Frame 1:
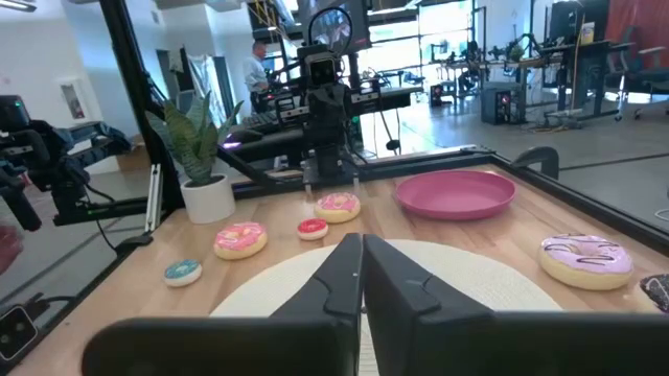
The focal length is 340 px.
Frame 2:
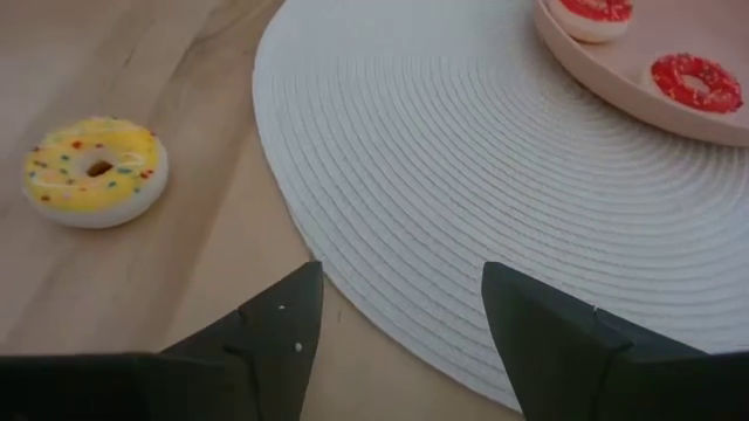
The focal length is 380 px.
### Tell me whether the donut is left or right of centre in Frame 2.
left

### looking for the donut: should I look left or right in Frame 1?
right

